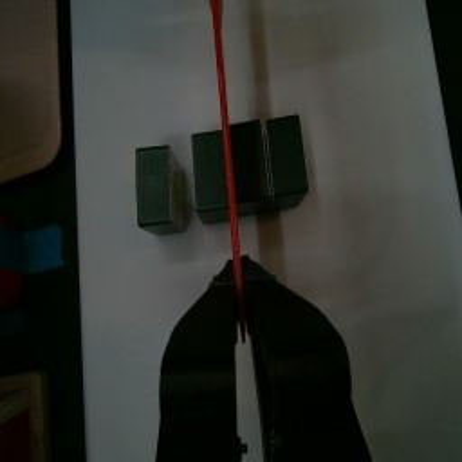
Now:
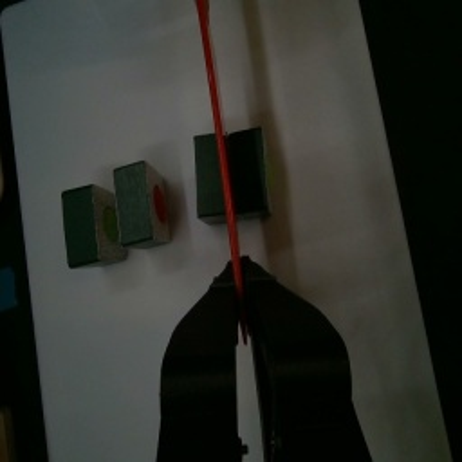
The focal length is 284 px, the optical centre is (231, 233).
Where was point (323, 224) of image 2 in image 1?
[382, 226]
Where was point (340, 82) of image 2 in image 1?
[402, 95]
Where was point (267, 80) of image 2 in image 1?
[334, 85]
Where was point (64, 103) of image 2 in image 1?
[132, 81]
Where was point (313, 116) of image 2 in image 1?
[375, 123]
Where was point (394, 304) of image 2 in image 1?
[446, 308]
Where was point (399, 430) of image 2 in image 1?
[449, 433]
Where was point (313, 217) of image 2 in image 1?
[372, 218]
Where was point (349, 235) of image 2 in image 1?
[405, 238]
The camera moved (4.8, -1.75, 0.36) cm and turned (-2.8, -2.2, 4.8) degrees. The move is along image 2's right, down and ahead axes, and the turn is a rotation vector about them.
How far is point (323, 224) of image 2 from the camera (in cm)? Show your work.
Same point in image 1: (382, 226)
Lens distortion: small
Corrected for the turn = (382, 226) rotated by (2.8, 2.2, -4.8) degrees = (395, 198)
Shift in x = 395 - 323 = 72 px
Pixels from centre = 395 - 231 = 164 px
Depth = (focal length * move right - pixels from centre * move ahead) / shift = (284 * 4.8 - 164 * 0.36) / 72 = (1363.2 - 59.04) / 72 = 1304.16 / 72 = 18.1 cm
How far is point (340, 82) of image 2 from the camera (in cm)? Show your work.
Same point in image 1: (402, 95)
Lens distortion: small, but non-square pixels can throw off triangulation
Depth: about 18.1 cm
